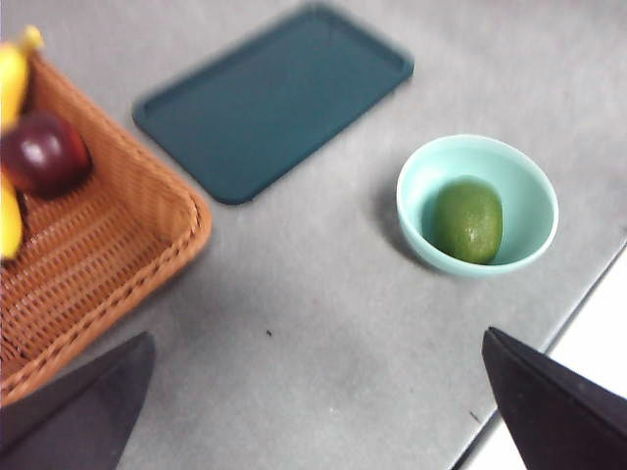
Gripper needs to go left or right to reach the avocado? Right
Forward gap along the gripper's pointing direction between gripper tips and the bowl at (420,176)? 29.3 centimeters
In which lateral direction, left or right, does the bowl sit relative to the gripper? Right
